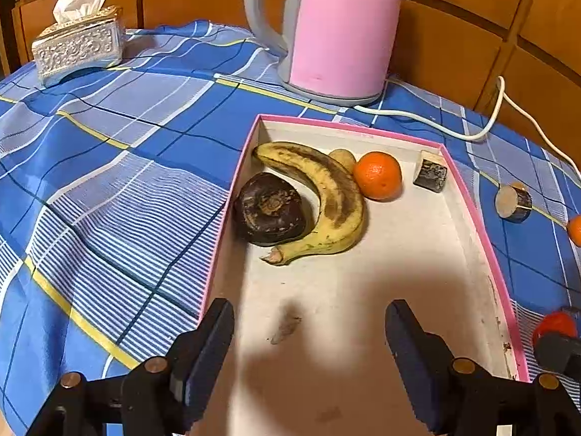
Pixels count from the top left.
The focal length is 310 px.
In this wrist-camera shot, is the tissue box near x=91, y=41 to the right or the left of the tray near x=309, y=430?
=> left
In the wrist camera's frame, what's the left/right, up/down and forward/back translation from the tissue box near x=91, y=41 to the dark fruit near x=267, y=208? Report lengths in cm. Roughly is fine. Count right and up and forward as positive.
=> [33, -29, -15]
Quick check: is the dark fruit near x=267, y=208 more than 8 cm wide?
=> No.
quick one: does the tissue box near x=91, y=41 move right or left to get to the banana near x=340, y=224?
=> right
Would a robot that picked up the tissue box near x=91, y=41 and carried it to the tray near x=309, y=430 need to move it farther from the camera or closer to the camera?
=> closer
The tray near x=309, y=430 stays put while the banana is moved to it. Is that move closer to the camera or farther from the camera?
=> closer
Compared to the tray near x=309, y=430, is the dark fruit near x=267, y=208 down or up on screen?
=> up
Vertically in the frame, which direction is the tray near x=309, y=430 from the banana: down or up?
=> down
